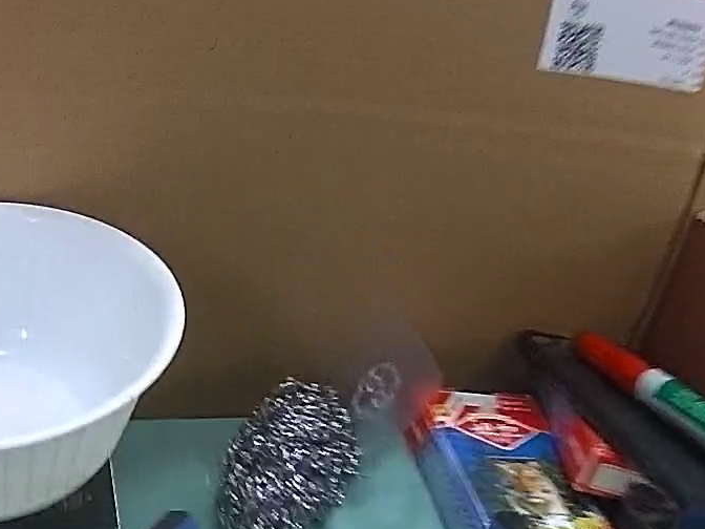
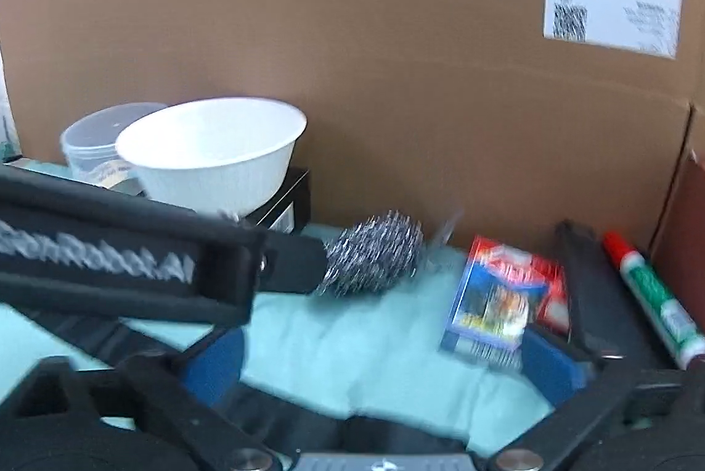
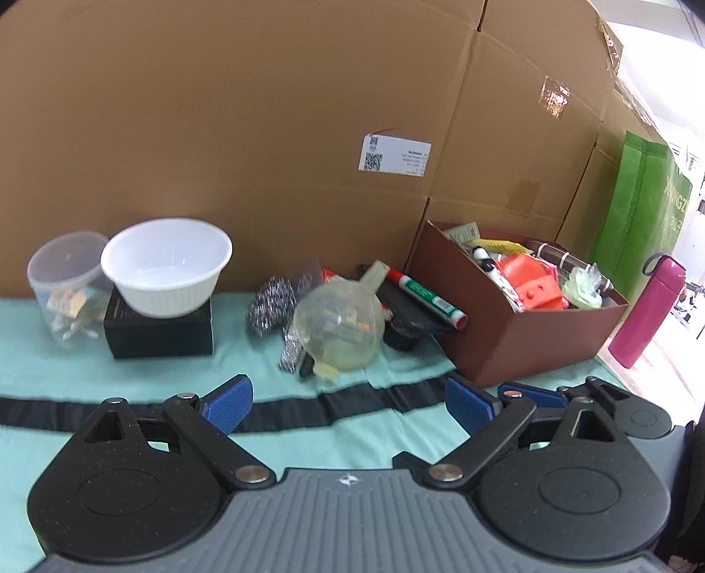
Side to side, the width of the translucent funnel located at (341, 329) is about eight centimetres.
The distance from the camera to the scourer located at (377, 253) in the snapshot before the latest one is twenty-four centimetres.
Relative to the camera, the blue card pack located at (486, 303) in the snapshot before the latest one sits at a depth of twenty-three centimetres.
